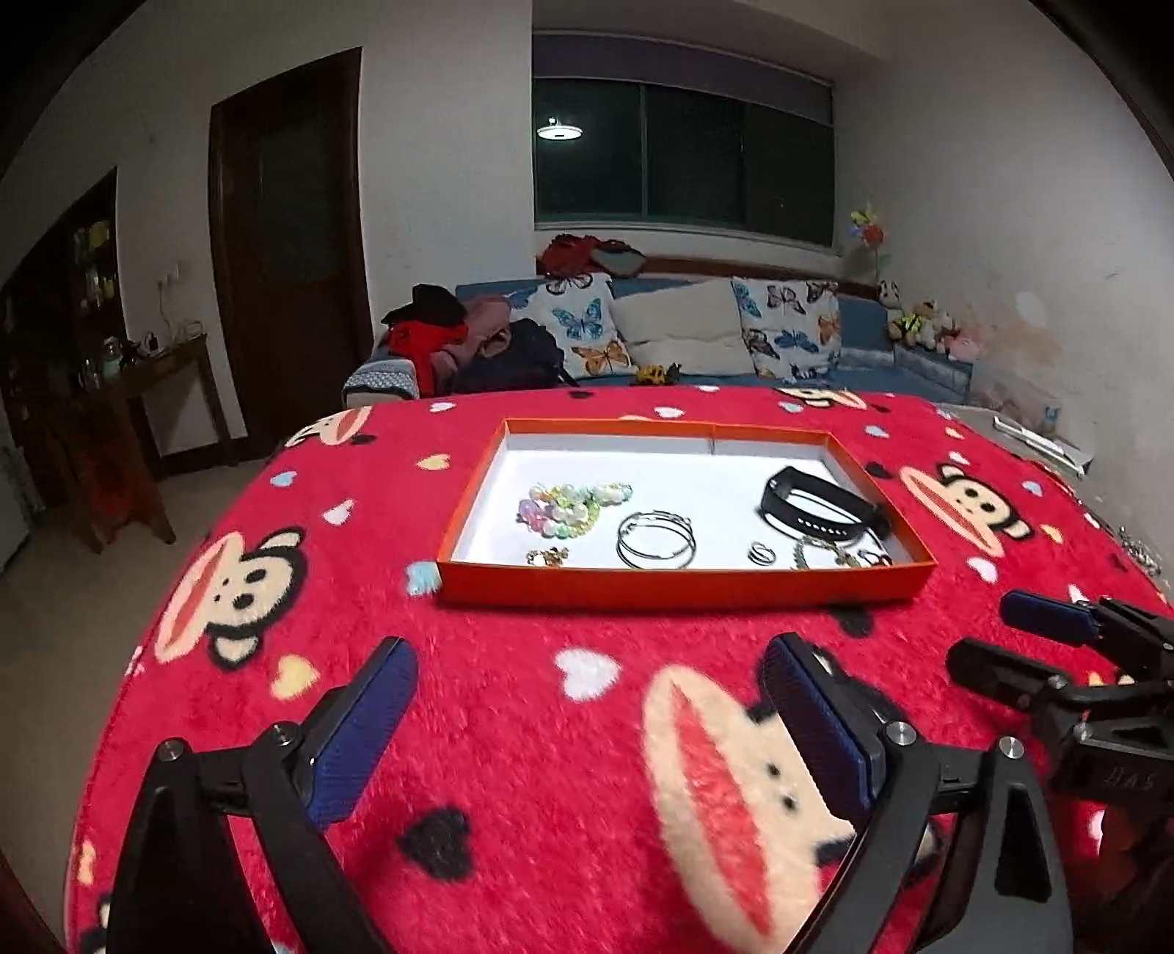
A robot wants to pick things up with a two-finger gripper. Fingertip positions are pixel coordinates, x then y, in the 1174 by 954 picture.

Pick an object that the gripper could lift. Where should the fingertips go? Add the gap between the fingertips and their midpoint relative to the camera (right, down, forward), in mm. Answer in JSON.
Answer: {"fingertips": [[600, 481], [622, 512]], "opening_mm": 44, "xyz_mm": [17, -10, 331]}

